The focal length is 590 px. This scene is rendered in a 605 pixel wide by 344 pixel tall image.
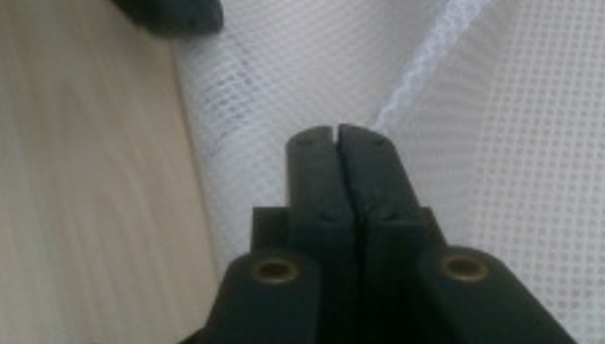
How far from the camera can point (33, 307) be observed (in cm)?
20.1

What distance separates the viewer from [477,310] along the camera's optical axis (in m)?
0.065

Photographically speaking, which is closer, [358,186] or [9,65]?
[358,186]

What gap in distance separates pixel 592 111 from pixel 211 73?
0.138 metres

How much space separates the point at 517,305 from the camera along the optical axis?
0.217ft

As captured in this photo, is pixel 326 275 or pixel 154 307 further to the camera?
pixel 154 307

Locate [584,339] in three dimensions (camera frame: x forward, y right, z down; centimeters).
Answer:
(18.8, 8.8, 5.2)

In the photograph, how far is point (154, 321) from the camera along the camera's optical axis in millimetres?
199

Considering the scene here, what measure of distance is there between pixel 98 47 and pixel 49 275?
0.089 m

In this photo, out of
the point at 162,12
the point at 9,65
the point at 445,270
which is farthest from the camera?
the point at 9,65

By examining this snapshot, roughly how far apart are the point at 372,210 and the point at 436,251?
0.43 inches

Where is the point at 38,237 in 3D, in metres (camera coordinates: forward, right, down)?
(0.208, -0.095, 0.024)

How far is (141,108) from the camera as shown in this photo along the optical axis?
0.219 metres

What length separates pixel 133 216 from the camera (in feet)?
0.685

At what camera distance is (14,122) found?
8.65 inches

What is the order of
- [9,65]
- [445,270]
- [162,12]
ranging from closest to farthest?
[445,270]
[162,12]
[9,65]

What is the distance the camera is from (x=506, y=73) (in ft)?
0.707

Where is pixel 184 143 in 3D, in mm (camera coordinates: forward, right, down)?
(215, -44, -11)

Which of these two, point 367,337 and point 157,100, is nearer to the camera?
point 367,337

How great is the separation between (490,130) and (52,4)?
7.08 inches

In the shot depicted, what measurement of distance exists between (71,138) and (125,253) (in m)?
0.050

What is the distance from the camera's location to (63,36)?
0.229 metres

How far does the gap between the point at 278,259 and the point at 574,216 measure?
0.157 meters
